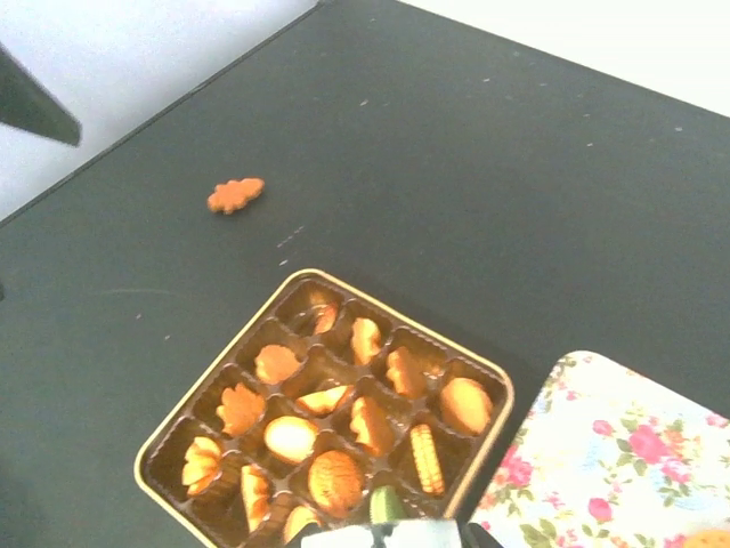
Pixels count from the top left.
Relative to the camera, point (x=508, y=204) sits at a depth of 0.458 meters.
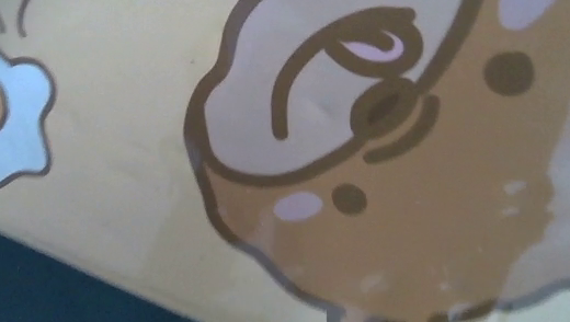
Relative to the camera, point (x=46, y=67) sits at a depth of 0.088 meters.
